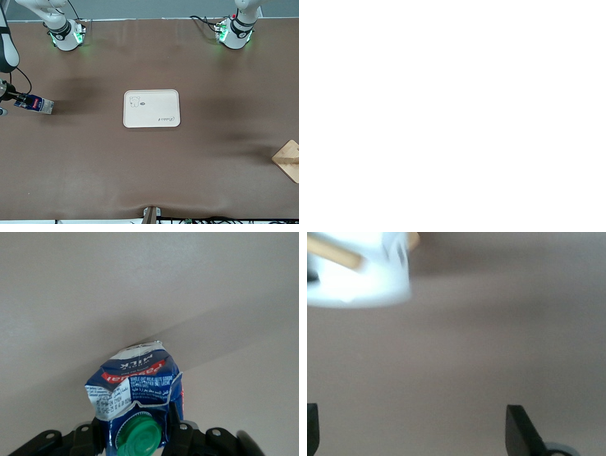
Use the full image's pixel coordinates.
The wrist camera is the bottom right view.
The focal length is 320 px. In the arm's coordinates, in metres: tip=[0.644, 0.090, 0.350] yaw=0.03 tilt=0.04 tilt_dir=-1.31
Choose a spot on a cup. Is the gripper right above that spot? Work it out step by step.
Cup: at (352, 237)
Spot straight below the gripper: (424, 312)
Gap right in the image ~ -0.041 m
Gap up in the image ~ 0.099 m
Image right, in the arm's axes = (cos(yaw), sin(yaw)) = (cos(0.03), sin(0.03)) = (1.000, 0.030)
Image up, in the arm's axes = (-sin(yaw), cos(yaw)) = (-0.030, 1.000)
Move = gap right * image right + gap up * image up = -0.041 * (1.000, 0.030) + 0.099 * (-0.030, 1.000) = (-0.044, 0.098) m
Goal = tip + move = (0.644, 0.090) + (-0.044, 0.098) = (0.600, 0.188) m
Distance to move = sqrt((-0.044)**2 + 0.098**2) = 0.107 m
Lined up (within 0.02 m)? 0.107 >= 0.02, so no
